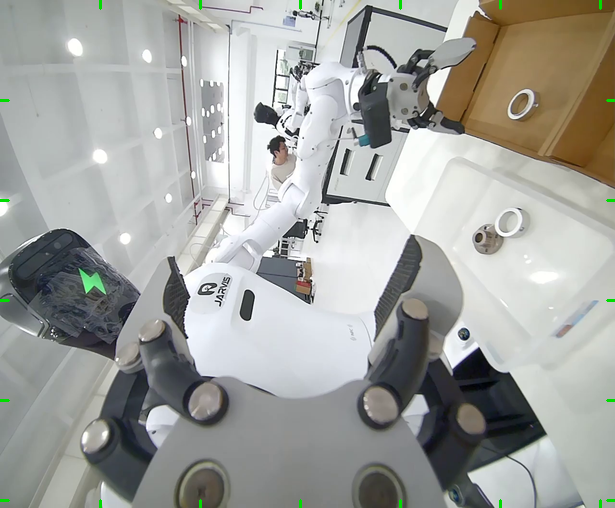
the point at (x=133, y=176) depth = 4.27 m.
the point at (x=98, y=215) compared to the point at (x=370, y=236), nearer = The point at (x=370, y=236).
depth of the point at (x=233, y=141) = 6.18 m.
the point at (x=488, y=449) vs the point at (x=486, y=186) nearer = The point at (x=486, y=186).
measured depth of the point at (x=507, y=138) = 0.38 m.
